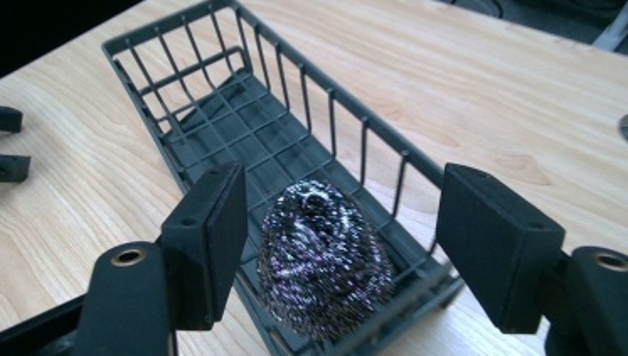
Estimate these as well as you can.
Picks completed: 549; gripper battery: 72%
Need the farther of the spot at pixel column 113, row 152 and the spot at pixel column 413, row 159 from the camera. -> The spot at pixel column 113, row 152
distance camera the scourer @ column 322, row 253
[mm] -> 133 mm
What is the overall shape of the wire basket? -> It is a long rectangle with an open top.
Between the spot at pixel column 393, row 83 and the spot at pixel column 314, row 250, which is further from where the shot was taken? -> The spot at pixel column 393, row 83
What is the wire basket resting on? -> A light wooden table
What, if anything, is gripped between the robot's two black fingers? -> Nothing appears to be gripped
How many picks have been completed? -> 549 picks
